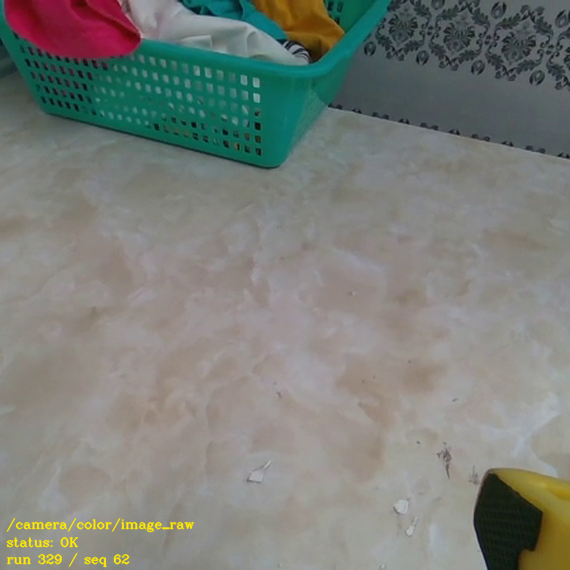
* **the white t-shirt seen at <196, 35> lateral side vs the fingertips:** Left.
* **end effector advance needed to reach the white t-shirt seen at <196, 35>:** 383mm.
